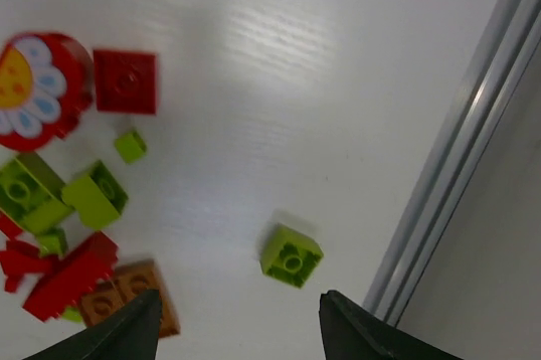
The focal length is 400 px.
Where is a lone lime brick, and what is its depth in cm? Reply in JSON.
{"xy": [292, 255], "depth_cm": 27.0}
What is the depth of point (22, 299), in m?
0.290
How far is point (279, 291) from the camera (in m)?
0.310
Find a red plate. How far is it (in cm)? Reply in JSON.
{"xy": [126, 81], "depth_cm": 21.0}
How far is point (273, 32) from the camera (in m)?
0.224
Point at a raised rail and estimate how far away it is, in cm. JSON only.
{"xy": [451, 165], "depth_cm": 28.1}
